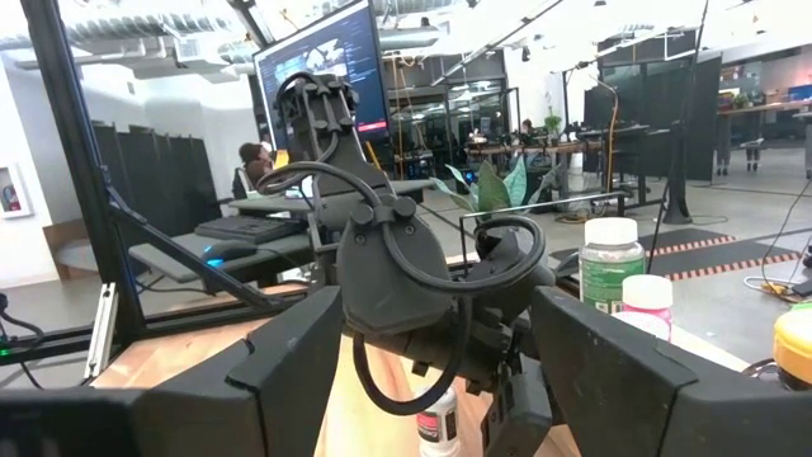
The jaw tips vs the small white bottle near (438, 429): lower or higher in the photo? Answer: Higher
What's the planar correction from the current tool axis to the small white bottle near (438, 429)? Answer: Right by 1.7 cm and down by 20.4 cm
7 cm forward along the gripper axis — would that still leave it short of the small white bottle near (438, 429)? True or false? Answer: True
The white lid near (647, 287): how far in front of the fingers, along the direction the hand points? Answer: 21.5 cm
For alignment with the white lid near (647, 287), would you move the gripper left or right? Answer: Right
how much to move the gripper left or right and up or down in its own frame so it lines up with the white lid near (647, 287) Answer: Right by 19.9 cm and down by 11.3 cm
